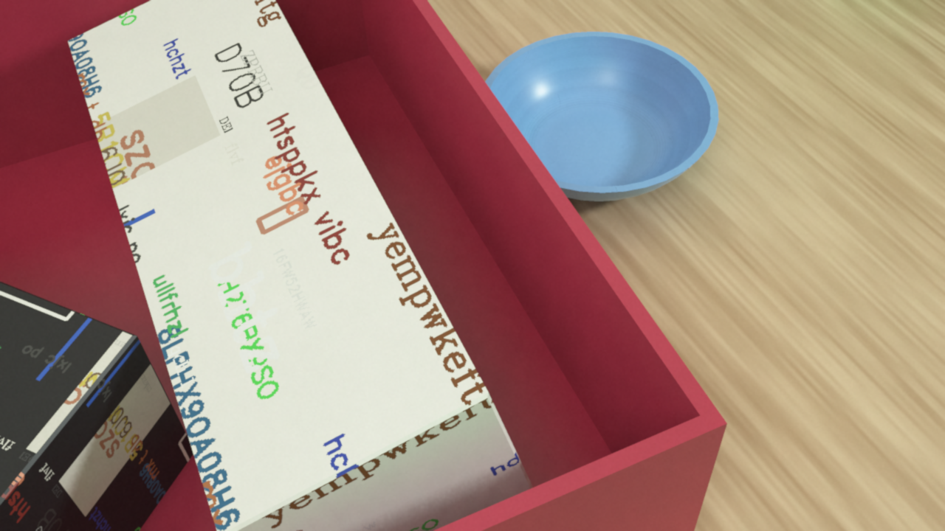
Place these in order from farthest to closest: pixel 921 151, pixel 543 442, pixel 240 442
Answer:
pixel 921 151 > pixel 543 442 > pixel 240 442

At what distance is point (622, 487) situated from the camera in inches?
9.47

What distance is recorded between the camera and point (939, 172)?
39.1 cm

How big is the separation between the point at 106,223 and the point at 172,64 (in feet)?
0.282

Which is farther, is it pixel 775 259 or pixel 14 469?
pixel 775 259

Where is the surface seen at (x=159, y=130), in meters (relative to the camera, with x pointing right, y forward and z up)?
(-0.097, 0.314, 0.042)

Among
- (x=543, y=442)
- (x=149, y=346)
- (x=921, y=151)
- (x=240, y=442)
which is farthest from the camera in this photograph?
(x=921, y=151)

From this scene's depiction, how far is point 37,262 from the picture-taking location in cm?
37.5

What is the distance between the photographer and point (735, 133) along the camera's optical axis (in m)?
0.409

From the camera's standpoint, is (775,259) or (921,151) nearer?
(775,259)

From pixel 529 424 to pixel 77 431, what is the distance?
136 millimetres

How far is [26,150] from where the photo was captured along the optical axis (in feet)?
1.335

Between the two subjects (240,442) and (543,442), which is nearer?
(240,442)

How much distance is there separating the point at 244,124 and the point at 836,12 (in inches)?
11.30

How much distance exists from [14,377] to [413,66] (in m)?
0.184

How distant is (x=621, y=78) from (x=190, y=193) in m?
0.196

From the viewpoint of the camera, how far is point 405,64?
390mm

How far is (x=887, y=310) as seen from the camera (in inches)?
13.81

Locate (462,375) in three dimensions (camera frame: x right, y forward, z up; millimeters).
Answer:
(-2, 240, -26)

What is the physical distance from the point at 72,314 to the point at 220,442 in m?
0.065

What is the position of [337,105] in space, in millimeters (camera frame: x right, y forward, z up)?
(-57, 424, 67)

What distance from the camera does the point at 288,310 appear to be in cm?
26.3

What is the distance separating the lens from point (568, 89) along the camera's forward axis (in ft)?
1.370
